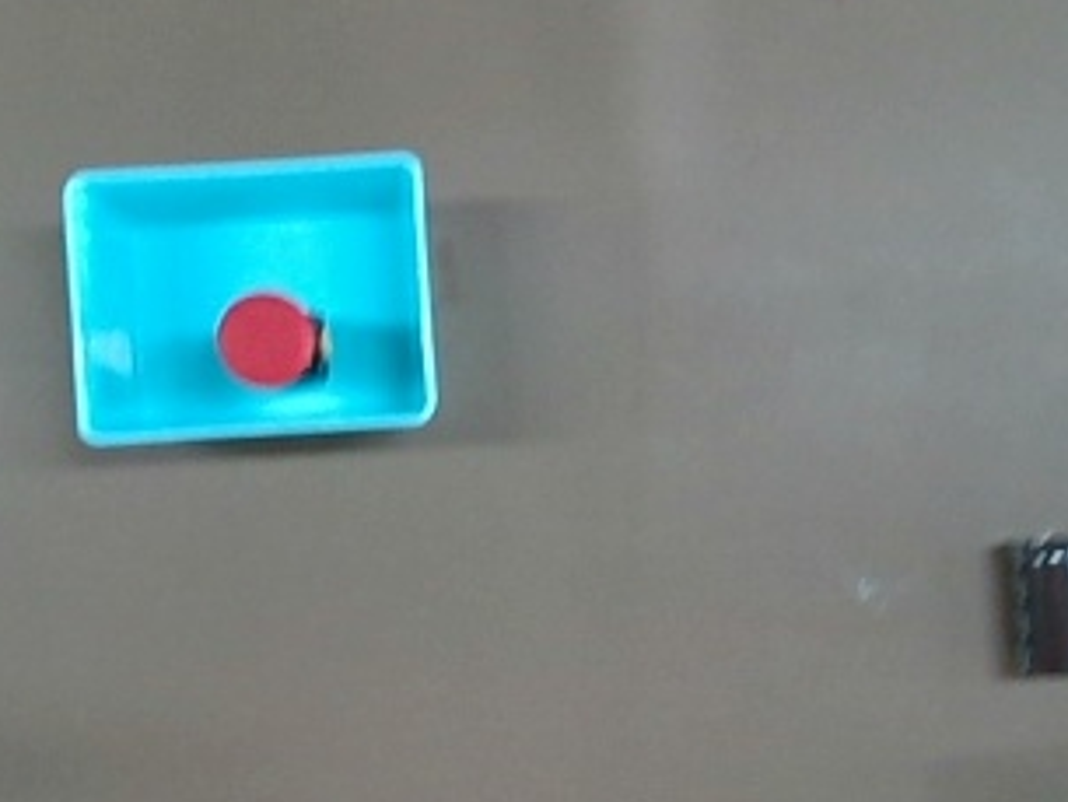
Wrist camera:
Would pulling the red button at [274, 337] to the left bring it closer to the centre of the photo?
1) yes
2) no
2) no
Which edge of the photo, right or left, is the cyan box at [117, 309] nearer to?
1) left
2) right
1) left
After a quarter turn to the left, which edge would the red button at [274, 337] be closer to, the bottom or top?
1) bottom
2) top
1) bottom
